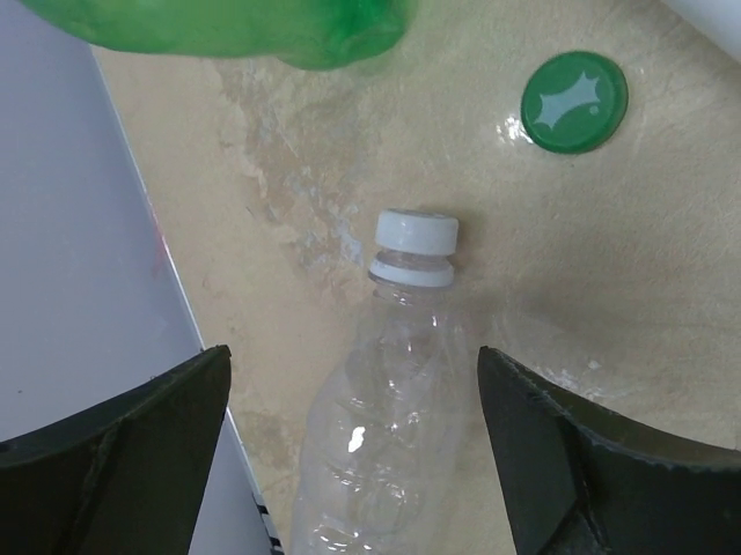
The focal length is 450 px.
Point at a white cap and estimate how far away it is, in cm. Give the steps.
Position in the image: (410, 231)
Edges: (378, 227), (457, 238)
Size in the image = √((457 − 378)² + (238 − 227)²) = 80 px
Physical size ≈ 2.8 cm
Depth = focal length × physical size ÷ size in the image = 450 × 2.8 ÷ 80 = 15.8 cm
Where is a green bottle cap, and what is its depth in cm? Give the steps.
Position in the image: (574, 98)
Edges: (526, 86), (621, 118)
Size in the image = √((621 − 526)² + (118 − 86)²) = 100 px
Physical size ≈ 2.9 cm
Depth = focal length × physical size ÷ size in the image = 450 × 2.9 ÷ 100 = 13.1 cm
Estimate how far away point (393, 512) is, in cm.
17.8
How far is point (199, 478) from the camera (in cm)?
11.9
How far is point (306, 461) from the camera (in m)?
0.18
